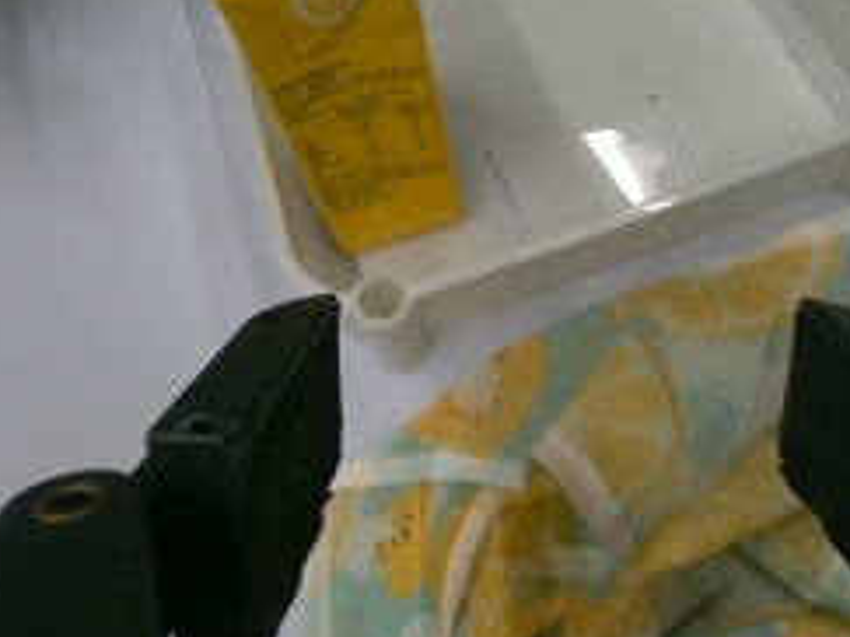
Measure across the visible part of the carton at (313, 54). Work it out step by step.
True span ≈ 4.1 cm
Opposite edges: (250, 68), (424, 31)
Span in the image = sqrt((424 - 250)^2 + (68 - 31)^2) = 178 px
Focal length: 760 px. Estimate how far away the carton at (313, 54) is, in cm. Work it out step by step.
Distance = focal length * true span / span in the image = 760 * 4.1 / 178 = 17.5 cm
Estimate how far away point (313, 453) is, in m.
0.086
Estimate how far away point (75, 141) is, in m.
0.282
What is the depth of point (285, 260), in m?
0.209
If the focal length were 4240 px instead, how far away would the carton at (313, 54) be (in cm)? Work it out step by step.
Distance = focal length * true span / span in the image = 4240 * 4.1 / 178 = 97.7 cm
